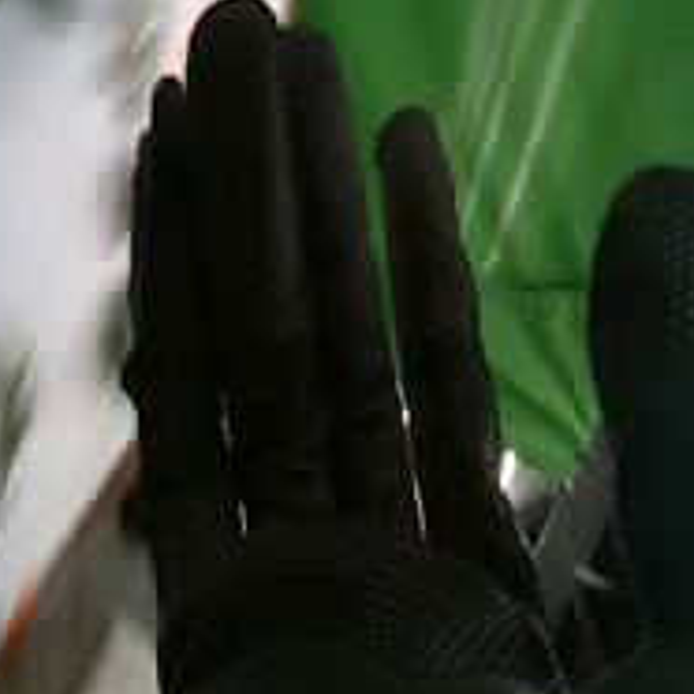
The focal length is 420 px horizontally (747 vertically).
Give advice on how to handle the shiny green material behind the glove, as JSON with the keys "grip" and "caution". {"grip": "pinch a loose fold gently", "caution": "avoid pulling hard, as it may tear or slip"}
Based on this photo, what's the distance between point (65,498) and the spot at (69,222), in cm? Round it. 12cm
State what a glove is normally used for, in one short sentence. A glove is normally used to cover and protect the hand.
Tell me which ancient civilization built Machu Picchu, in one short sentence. Machu Picchu was built by the Inca.
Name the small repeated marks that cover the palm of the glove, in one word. Dots
